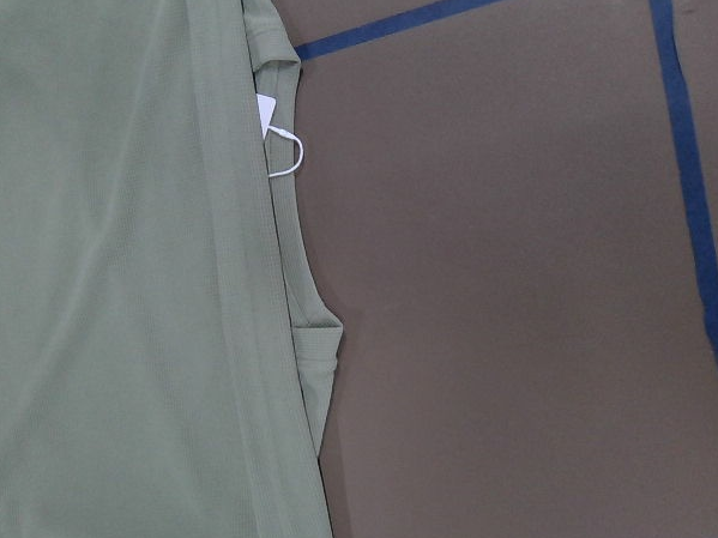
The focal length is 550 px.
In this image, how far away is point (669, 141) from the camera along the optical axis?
271 mm

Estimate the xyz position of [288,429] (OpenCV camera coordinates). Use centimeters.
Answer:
(-4.2, 9.6, 32.9)

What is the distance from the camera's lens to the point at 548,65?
0.29 meters

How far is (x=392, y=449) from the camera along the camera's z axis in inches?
12.26

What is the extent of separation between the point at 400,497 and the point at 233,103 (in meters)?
0.25

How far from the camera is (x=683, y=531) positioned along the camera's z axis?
26.6 cm

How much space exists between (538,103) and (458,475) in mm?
203

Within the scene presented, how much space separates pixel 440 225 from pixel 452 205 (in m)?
0.01

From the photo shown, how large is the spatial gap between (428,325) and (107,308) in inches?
8.60

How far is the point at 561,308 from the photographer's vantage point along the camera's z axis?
28.5 centimetres

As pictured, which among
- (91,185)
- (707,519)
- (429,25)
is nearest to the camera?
(707,519)

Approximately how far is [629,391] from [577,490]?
0.189ft

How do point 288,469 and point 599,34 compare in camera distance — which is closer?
point 599,34

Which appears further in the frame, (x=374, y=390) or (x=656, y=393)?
(x=374, y=390)

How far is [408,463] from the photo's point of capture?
0.31 metres

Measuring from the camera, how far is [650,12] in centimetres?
27.5

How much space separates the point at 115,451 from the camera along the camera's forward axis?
1.213 ft

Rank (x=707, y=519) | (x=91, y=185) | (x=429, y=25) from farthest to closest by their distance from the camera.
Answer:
(x=91, y=185) > (x=429, y=25) > (x=707, y=519)

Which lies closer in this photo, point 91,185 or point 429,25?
point 429,25

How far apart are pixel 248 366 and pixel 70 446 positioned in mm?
154

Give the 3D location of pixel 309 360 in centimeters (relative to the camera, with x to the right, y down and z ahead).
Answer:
(-2.9, 5.3, 32.4)

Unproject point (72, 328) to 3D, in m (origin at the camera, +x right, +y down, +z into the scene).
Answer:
(-0.198, 0.042, 0.383)

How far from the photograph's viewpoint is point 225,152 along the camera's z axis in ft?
1.11
